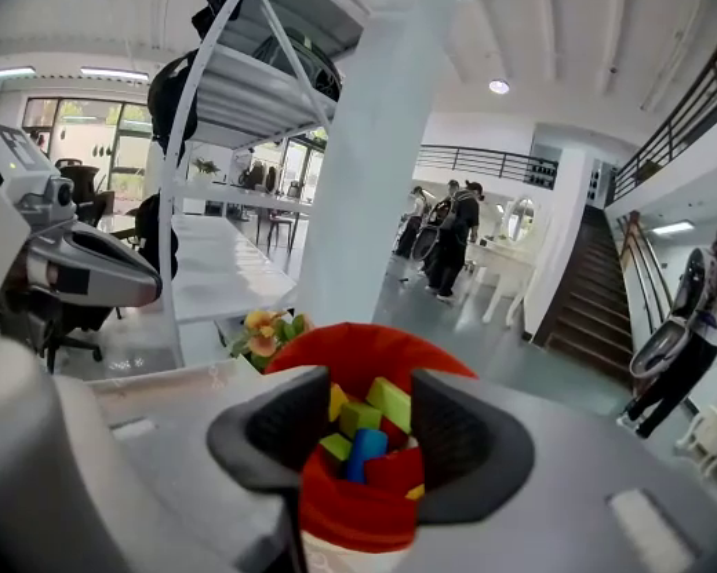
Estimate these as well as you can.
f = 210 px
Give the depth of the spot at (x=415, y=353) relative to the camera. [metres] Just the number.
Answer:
0.21
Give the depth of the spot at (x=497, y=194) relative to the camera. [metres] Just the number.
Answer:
4.32
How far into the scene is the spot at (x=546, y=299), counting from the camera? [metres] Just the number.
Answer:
1.68
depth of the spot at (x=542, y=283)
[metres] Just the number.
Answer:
1.88
